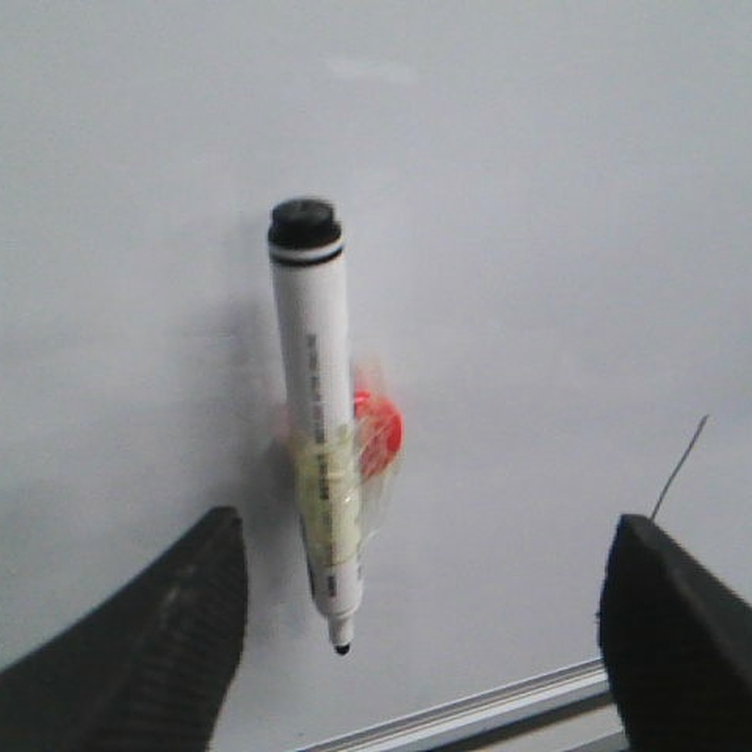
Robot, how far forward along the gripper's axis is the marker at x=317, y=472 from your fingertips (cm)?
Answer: 6.3 cm
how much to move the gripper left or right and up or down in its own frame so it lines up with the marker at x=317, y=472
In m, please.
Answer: left: 0.026 m; down: 0.020 m
